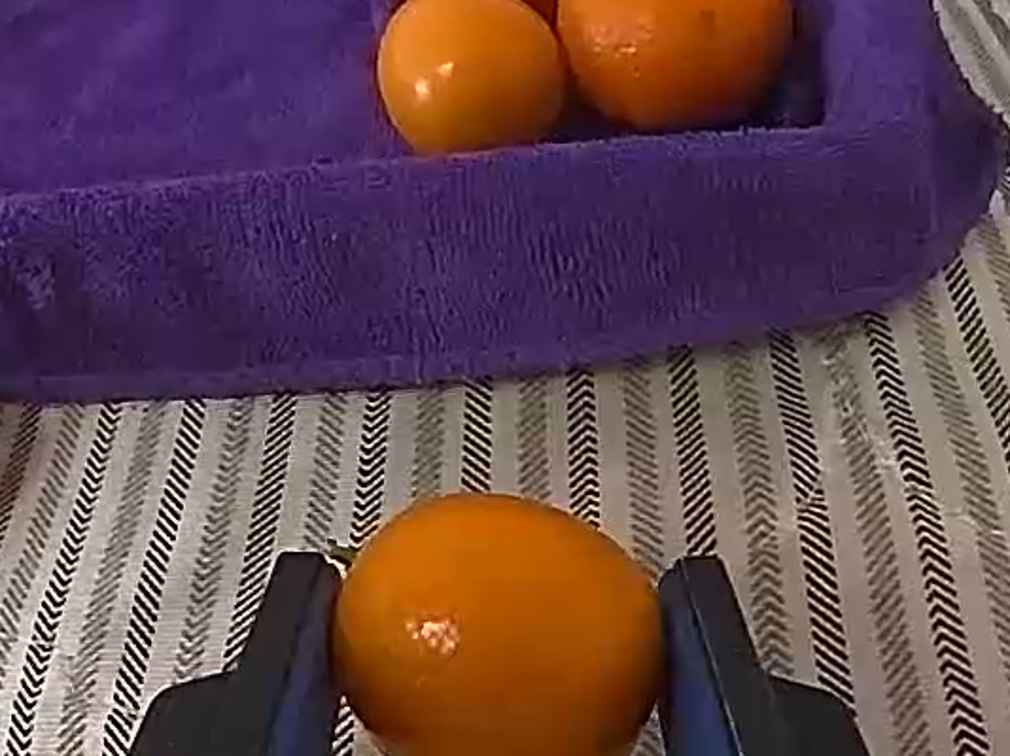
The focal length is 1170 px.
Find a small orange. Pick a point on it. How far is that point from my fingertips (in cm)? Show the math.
Where the fingertips would meet: pixel (509, 612), depth ≈ 12.9 cm
Small orange: pixel (492, 639), depth ≈ 10.2 cm
Forward = object depth - fingertip depth = 10.2 - 12.9 = -2.7 cm
Right of the fingertips ≈ -0.2 cm
Down from the fingertips ≈ -0.5 cm
Total distance = sqrt(forward^2 + right^2 + down^2) = sqrt((-2.7)^2 + (-0.2)^2 + (-0.5)^2) = 2.8 cm
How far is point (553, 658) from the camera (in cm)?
10.2
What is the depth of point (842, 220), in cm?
16.0
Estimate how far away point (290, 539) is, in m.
0.166
